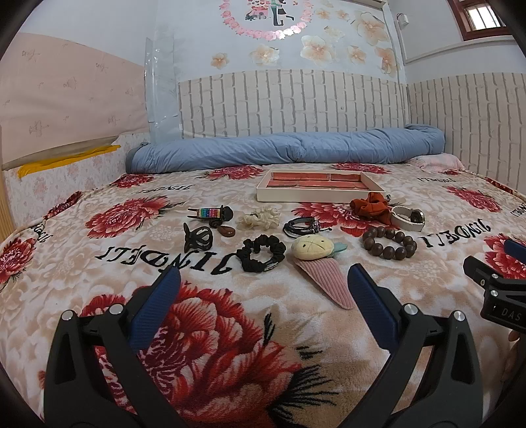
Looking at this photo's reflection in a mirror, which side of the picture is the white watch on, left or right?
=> Left
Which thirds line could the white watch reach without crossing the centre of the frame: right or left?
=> Right
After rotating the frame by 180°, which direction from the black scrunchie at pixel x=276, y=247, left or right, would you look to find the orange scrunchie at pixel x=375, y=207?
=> Left
